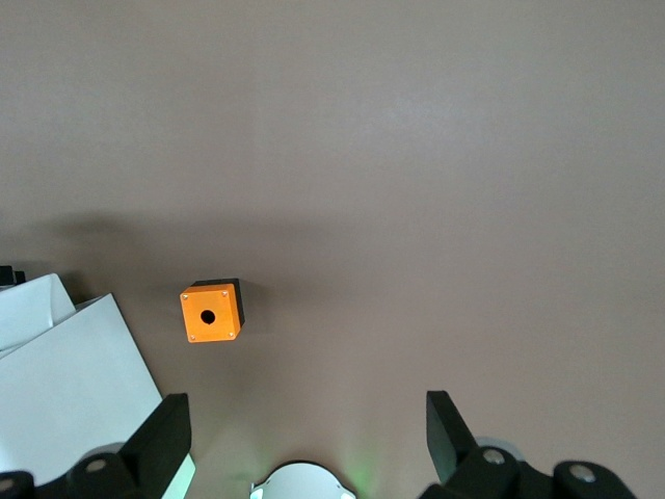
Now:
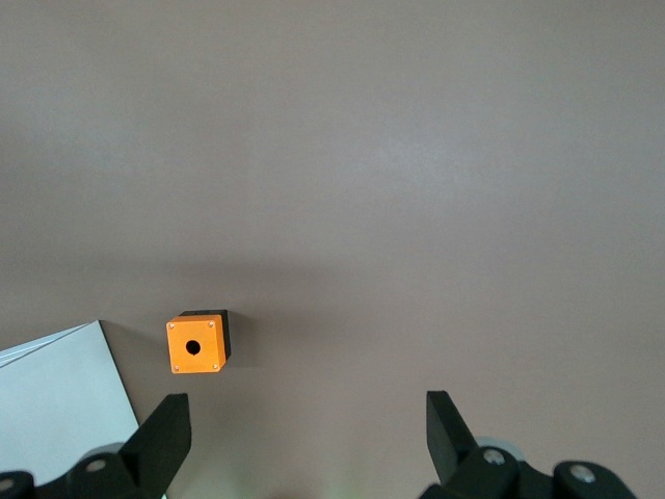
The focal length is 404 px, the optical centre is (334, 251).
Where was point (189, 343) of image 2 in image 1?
[204, 313]
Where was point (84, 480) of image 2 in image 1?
on the gripper
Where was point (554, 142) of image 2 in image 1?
[569, 96]
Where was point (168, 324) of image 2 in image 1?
[182, 295]
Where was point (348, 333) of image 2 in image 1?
[360, 297]
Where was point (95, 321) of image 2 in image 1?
[107, 294]
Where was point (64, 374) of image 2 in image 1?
[84, 347]
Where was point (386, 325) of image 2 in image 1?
[397, 288]
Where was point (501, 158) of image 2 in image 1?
[514, 114]
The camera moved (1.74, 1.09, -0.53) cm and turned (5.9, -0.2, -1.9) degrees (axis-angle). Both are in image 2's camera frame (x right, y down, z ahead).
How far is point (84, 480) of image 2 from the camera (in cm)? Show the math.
Match in image 1: it moves with the camera, so can't triangulate
Estimated depth ≈ 9.8 cm
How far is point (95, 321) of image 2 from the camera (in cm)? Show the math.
Match in image 1: (107, 294)
Lens distortion: small
Without the rotation = (107, 294) rotated by (-5.9, 0.2, 1.9) degrees = (103, 329)
Shift in x = 103 - 95 = 8 px, too small to triangulate
Estimated depth ≈ 63.7 cm
